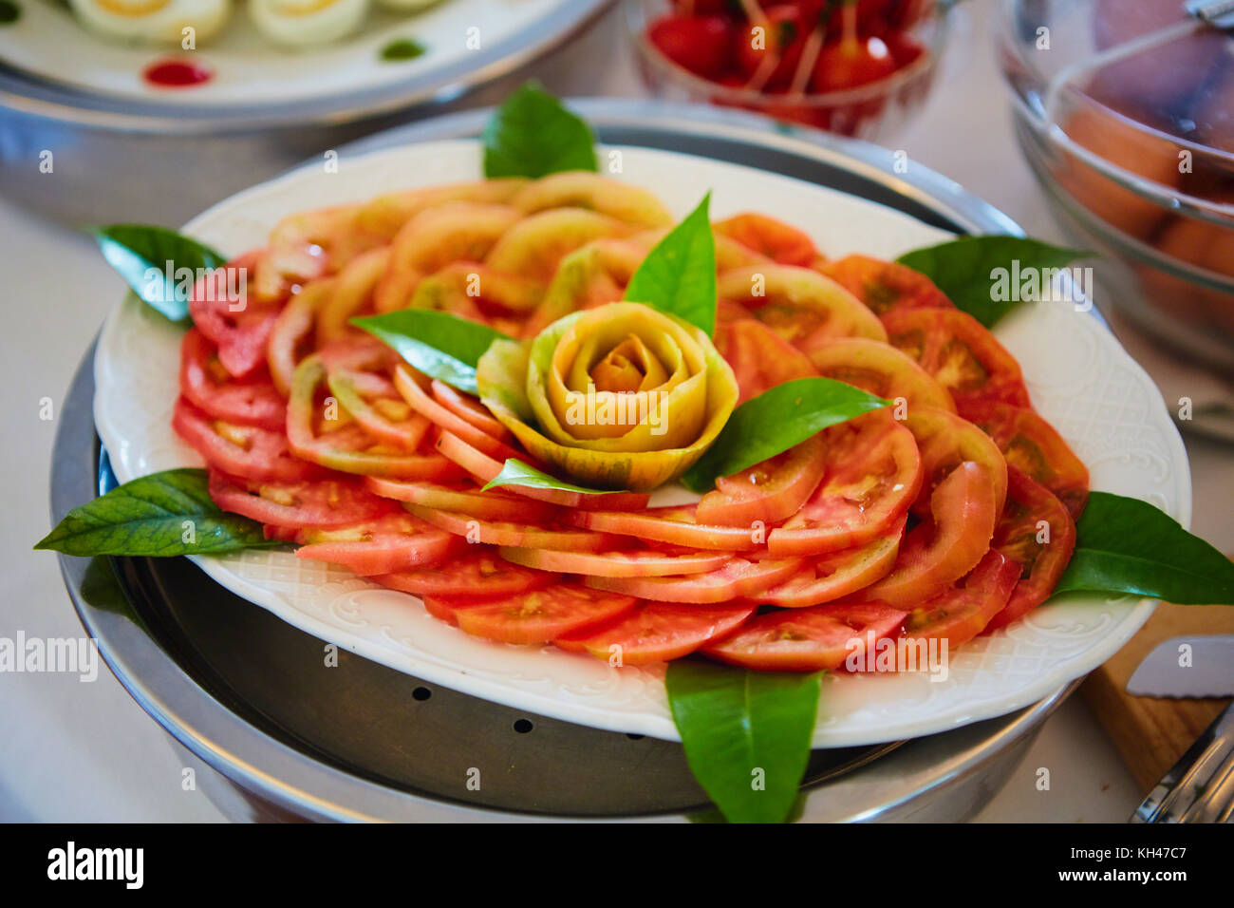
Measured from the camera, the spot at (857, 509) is 52 centimetres away.
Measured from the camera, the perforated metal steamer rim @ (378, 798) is 49 centimetres away.
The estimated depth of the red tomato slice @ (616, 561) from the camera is 50 centimetres.
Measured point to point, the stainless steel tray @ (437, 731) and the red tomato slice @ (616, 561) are 9 centimetres apart.
